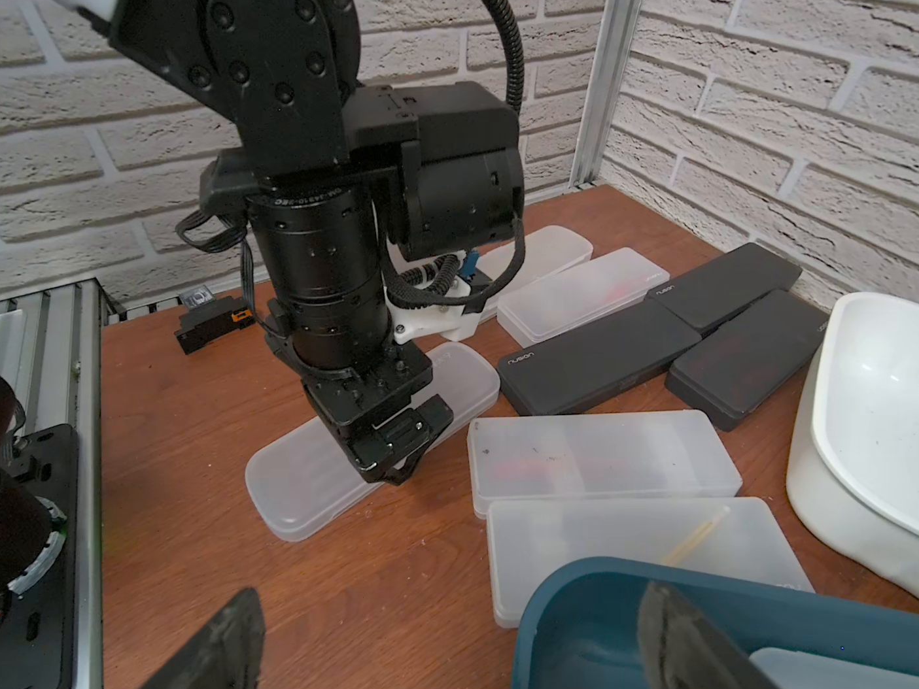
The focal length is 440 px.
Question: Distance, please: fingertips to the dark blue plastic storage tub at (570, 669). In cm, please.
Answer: around 20.5 cm

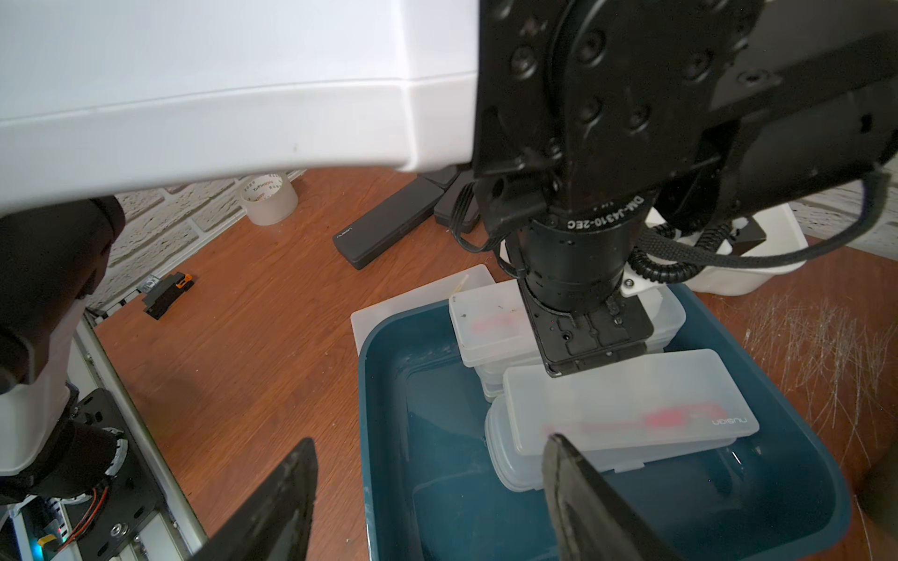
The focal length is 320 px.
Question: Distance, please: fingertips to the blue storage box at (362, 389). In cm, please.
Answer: around 22.7 cm

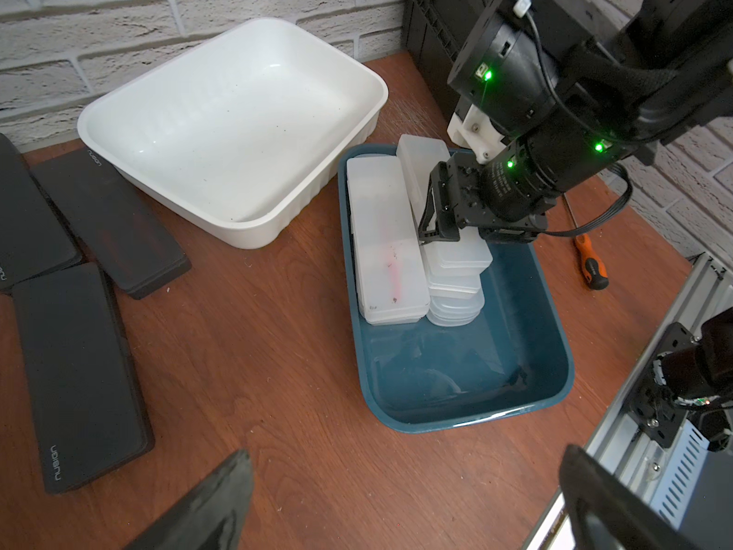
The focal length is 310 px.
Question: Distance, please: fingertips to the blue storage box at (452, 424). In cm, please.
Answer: around 24.3 cm

